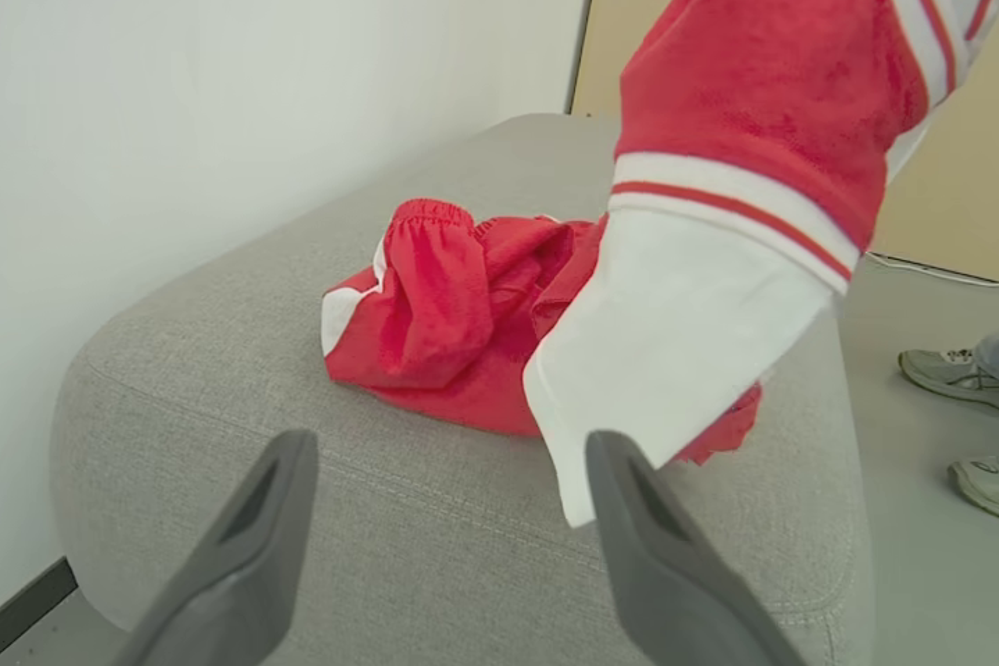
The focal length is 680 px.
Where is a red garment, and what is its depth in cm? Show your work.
Location: (438, 320)
Edge pixels: (425, 413), (474, 225)
Span in pixels = sqrt((474 - 425)**2 + (413 - 225)**2) = 194 px
Real span ~ 10.8 cm
Distance from the camera = focal length * real span / span in pixels = 680 * 10.8 / 194 = 37.9 cm
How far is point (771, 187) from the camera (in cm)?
18.6
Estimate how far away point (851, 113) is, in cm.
18.3
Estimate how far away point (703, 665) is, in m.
0.07
